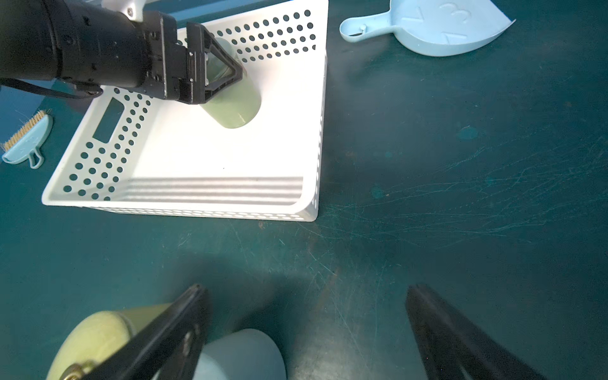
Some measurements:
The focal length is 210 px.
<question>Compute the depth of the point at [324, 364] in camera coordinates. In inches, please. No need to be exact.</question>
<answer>Roughly 8 in from the viewpoint.</answer>
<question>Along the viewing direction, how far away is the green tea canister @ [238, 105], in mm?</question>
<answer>It's 297 mm away.</answer>
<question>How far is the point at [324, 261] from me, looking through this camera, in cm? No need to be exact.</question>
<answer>About 23 cm.</answer>
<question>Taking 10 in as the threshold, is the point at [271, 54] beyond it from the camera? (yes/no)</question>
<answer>Yes</answer>
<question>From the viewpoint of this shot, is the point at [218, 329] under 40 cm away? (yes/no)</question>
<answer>Yes</answer>
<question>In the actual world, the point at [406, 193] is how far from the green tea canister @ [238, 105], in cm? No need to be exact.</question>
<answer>It comes to 24 cm.</answer>
